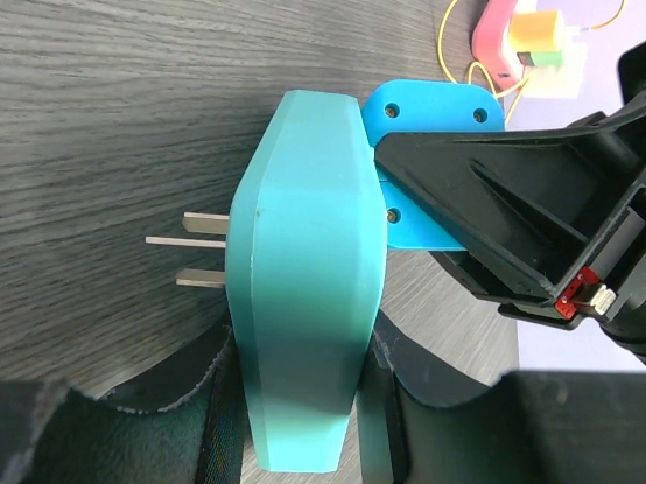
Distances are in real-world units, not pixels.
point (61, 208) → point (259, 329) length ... 7 centimetres
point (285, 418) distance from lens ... 13 centimetres
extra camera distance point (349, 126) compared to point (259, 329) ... 4 centimetres
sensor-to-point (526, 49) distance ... 45 centimetres
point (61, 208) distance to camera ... 12 centimetres
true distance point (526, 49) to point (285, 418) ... 45 centimetres
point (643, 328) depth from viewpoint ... 18 centimetres
